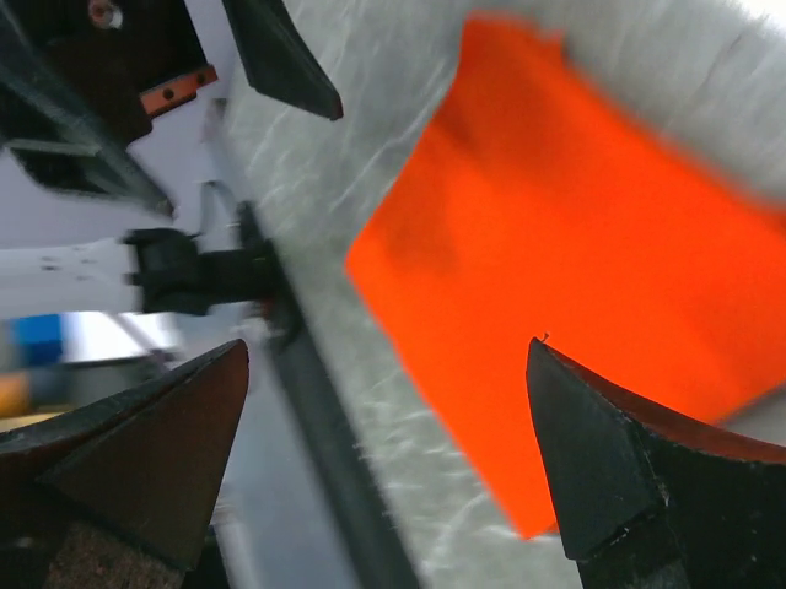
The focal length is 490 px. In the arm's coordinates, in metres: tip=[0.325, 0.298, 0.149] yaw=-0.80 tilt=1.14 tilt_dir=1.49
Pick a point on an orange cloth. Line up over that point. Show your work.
Orange cloth: pixel (538, 217)
Spot straight below the gripper: (603, 315)
Error right in the picture ≈ -0.036 m
Error up in the picture ≈ 0.043 m
Picture right, in the arm's axes = (cos(yaw), sin(yaw)) = (cos(-0.80), sin(-0.80)) = (0.697, -0.717)
Picture up, in the arm's axes = (-sin(yaw), cos(yaw)) = (0.717, 0.697)
Move = error right × picture right + error up × picture up = -0.036 × (0.697, -0.717) + 0.043 × (0.717, 0.697) = (0.006, 0.056) m
Target = tip + move = (0.325, 0.298) + (0.006, 0.056) = (0.331, 0.354) m
Length of the move = √(0.006² + 0.056²) = 0.056 m
Lined up before the move (within 0.02 m)? 0.056 ≥ 0.02, so no
